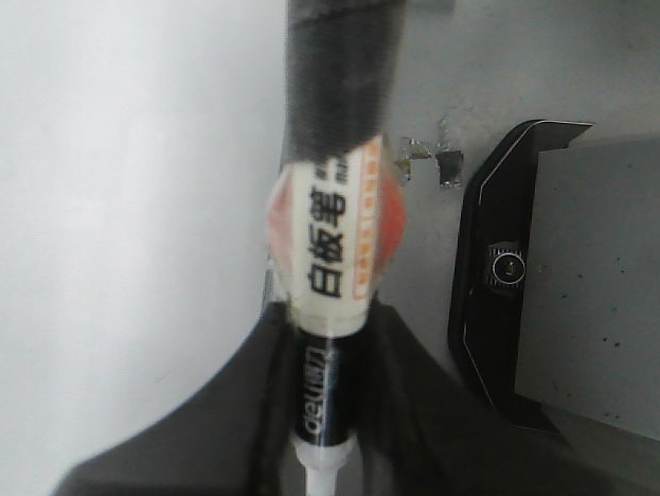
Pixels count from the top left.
**Let me know the depth of point <265, 336>.**
10.5cm

**Which sits in front relative to the camera, point <328, 33> or point <177, 324>?**
Point <328, 33>

**Is the camera closer to point <475, 211> than to point <25, 45>? True or false?**
False

